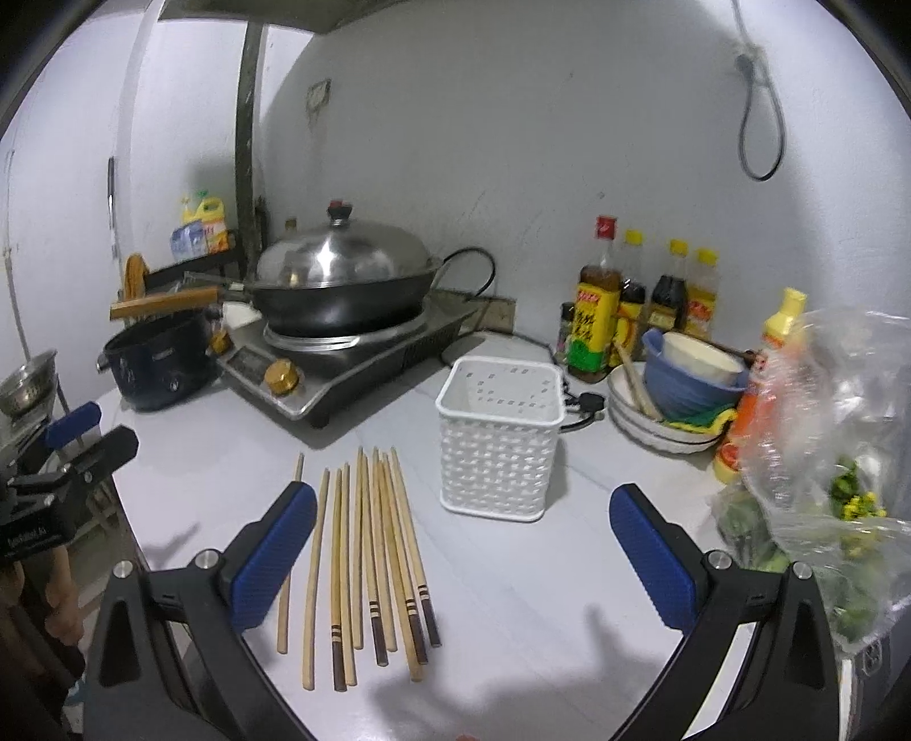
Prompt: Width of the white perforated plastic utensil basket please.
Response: 9.0 centimeters

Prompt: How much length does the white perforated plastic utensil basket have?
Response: 15.2 centimeters

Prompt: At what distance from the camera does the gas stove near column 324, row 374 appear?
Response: 39.2 centimeters

